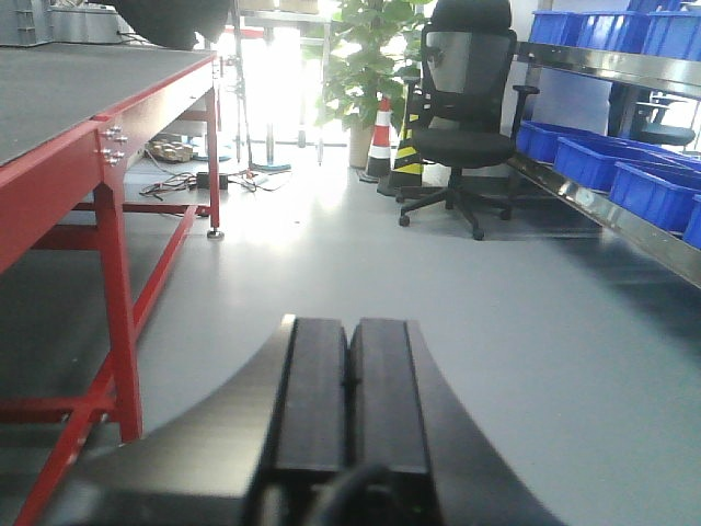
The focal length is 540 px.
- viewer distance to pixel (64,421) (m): 1.23
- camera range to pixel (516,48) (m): 2.87
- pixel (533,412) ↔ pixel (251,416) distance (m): 1.56
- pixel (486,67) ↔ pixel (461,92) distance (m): 0.18
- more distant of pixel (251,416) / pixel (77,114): pixel (77,114)
